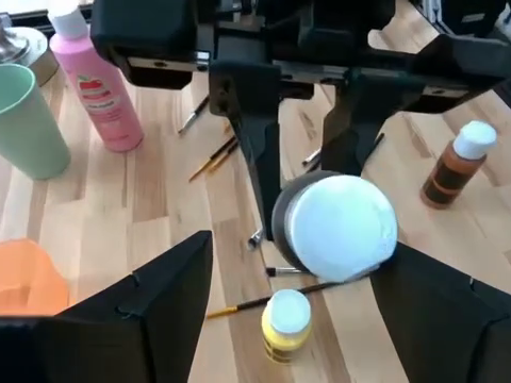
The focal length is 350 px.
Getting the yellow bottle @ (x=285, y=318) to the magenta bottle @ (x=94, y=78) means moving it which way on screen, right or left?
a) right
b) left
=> b
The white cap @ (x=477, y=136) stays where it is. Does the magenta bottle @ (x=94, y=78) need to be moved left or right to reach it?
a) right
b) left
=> a
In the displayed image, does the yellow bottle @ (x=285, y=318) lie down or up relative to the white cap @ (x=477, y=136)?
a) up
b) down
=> b
